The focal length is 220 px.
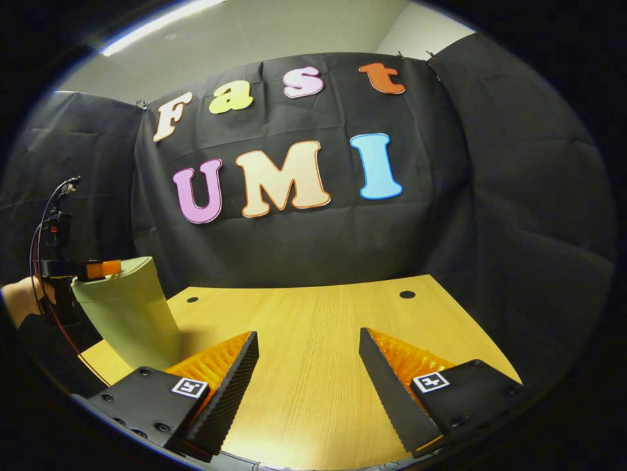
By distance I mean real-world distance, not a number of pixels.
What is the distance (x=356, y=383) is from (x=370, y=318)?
9.36 inches

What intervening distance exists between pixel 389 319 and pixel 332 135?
73.4 cm

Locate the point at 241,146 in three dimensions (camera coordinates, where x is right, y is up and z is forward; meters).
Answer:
(-0.294, 0.436, 0.815)

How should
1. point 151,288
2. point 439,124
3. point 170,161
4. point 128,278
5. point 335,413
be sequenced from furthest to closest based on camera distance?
1. point 170,161
2. point 439,124
3. point 151,288
4. point 128,278
5. point 335,413

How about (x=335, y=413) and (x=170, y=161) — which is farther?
(x=170, y=161)

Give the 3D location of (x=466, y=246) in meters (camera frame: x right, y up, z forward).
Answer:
(0.614, -0.030, 0.706)

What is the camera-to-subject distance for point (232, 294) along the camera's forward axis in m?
0.755

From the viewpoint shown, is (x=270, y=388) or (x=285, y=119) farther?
(x=285, y=119)

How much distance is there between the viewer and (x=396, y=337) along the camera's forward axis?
16.13 inches

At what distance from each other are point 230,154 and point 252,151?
0.339ft

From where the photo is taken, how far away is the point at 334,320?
52.3 centimetres

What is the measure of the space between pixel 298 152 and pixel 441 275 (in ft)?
2.554

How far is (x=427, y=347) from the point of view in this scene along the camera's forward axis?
1.152 ft

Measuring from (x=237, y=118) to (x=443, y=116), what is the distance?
0.887 m

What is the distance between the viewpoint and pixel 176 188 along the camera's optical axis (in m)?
0.888

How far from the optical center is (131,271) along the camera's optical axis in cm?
28.4

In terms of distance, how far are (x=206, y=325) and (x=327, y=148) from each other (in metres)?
0.795

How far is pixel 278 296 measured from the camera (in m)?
0.719

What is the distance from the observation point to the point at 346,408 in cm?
22.7

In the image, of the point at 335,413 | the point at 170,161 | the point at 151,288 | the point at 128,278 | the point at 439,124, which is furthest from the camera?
the point at 170,161

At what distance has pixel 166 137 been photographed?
2.910 ft

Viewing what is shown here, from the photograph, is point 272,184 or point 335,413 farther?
point 272,184

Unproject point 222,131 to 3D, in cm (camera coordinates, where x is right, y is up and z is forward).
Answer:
(-40.3, 55.4, 82.6)
